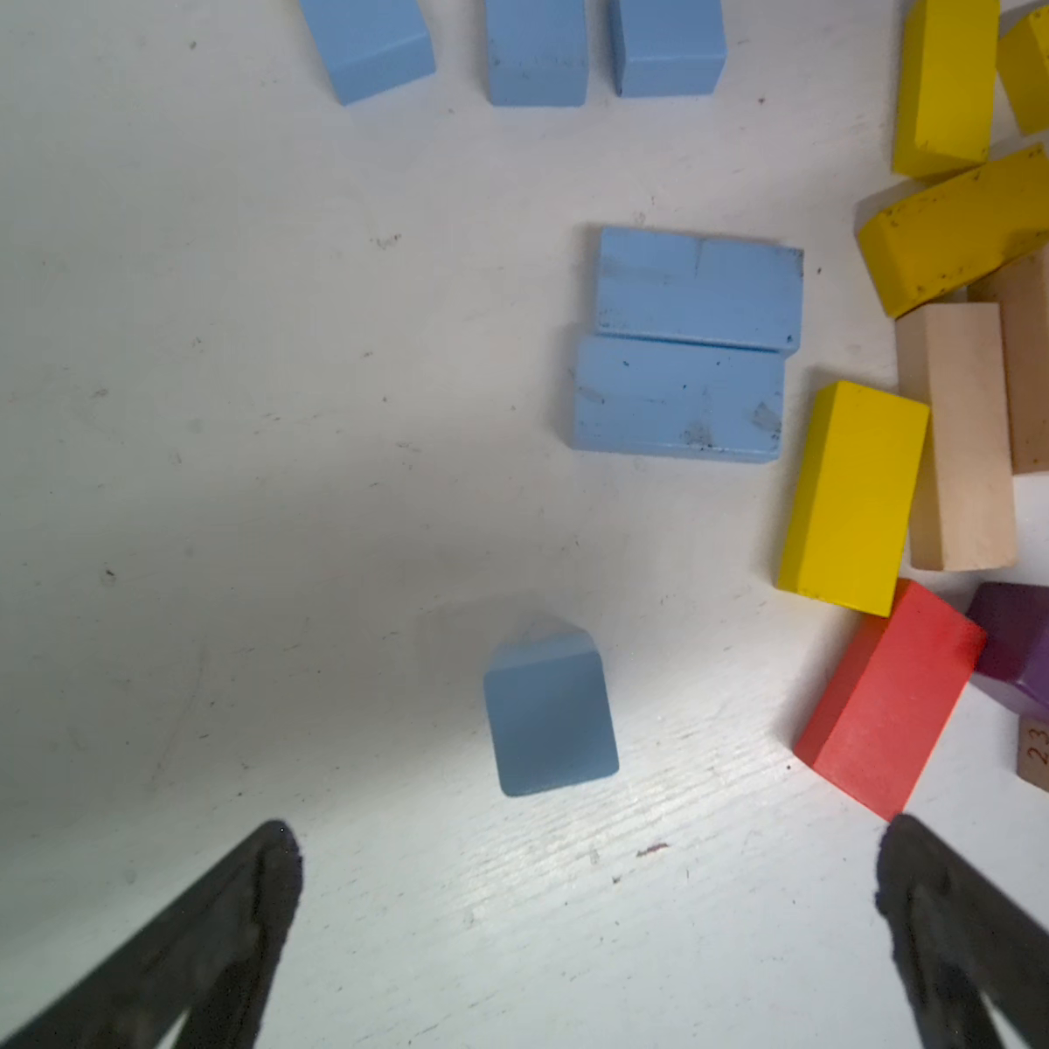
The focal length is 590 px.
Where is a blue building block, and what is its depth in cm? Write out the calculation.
Position in the image: (545, 686)
Edges: (489, 724), (607, 703)
Size in the image = sqrt((607 - 489)^2 + (724 - 703)^2) = 120 px
True size: about 2.9 cm
Distance from the camera = focal length * true size / size in the image = 590 * 2.9 / 120 = 14.3 cm
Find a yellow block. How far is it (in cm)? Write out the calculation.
Position in the image: (843, 552)
Edges: (833, 602), (877, 391)
Size in the image = sqrt((877 - 833)^2 + (602 - 391)^2) = 216 px
True size: about 5.9 cm
Distance from the camera = focal length * true size / size in the image = 590 * 5.9 / 216 = 16.1 cm
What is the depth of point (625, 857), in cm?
17.5
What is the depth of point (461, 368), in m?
0.17
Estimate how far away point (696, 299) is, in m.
0.17
